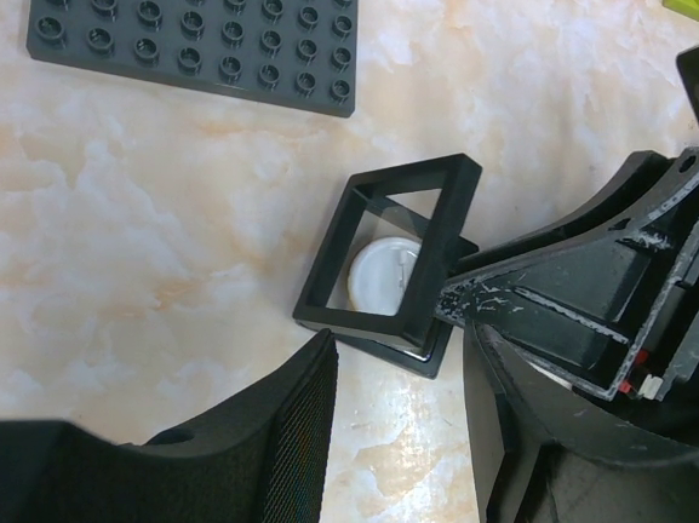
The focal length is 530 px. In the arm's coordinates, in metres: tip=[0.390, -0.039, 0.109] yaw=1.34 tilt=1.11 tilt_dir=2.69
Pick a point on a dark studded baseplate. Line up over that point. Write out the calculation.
Dark studded baseplate: pixel (248, 40)
Where the gripper would land: (323, 352)
Gap right in the picture ≈ -0.042 m
Gap up in the picture ≈ 0.132 m
Picture right, in the arm's axes = (cos(yaw), sin(yaw)) = (cos(1.34), sin(1.34)) = (0.229, 0.973)
Picture up, in the arm's axes = (-sin(yaw), cos(yaw)) = (-0.973, 0.229)
Move = gap right × picture right + gap up × picture up = -0.042 × (0.229, 0.973) + 0.132 × (-0.973, 0.229) = (-0.138, -0.011) m
Target = tip + move = (0.390, -0.039) + (-0.138, -0.011) = (0.252, -0.050) m
Length of the move = √((-0.138)² + (-0.011)²) = 0.138 m
Already lined up (within 0.02 m)? 0.138 ≥ 0.02, so no
